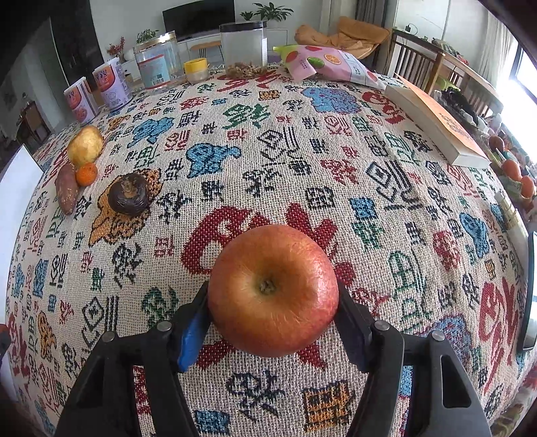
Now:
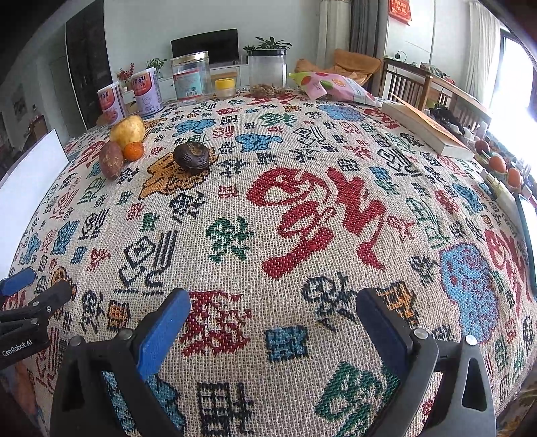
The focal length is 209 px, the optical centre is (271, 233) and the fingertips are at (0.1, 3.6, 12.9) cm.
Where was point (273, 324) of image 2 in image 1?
[200, 406]
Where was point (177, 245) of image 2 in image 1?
[119, 315]
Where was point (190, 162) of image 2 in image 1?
[123, 207]
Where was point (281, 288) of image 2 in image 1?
[206, 379]
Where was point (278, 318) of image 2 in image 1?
[204, 403]
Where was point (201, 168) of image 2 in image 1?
[139, 210]
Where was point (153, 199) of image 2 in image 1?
[99, 248]
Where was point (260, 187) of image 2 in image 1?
[197, 241]
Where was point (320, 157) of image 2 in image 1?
[281, 186]
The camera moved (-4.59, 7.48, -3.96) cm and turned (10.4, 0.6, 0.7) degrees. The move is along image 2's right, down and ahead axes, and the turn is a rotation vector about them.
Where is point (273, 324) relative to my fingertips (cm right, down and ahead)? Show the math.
Same point in image 1: (200, 406)
Lens distortion: too large to triangulate
Estimated depth ≈ 11.0 cm
Right of the camera ≈ 0.1 cm
Down from the camera ≈ 5.1 cm
Offset = (right, down, depth) - fingertips = (0.1, 5.1, 11.0) - (0.1, 3.6, 12.9) = (0.0, 1.5, -1.9) cm
Between the fingers? yes
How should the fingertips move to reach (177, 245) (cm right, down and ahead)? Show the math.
Same point in image 1: (119, 315)
Lens distortion: too large to triangulate
Estimated depth ≈ 14.3 cm
Right of the camera ≈ -7.0 cm
Down from the camera ≈ 0.9 cm
Offset = (right, down, depth) - fingertips = (-7.0, 0.9, 14.3) - (0.1, 3.6, 12.9) = (-7.1, -2.7, 1.4) cm
Between the fingers? no
